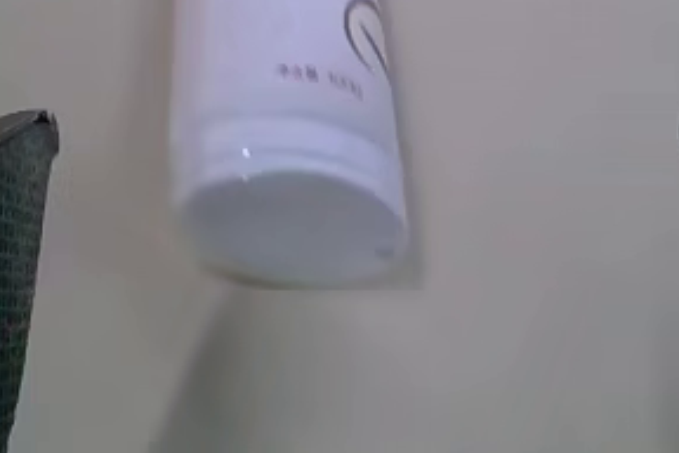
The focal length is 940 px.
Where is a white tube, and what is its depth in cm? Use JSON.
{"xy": [281, 119], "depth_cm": 16.1}
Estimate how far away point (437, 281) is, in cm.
17.7
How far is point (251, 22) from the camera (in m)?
0.180
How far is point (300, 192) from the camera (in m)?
0.158
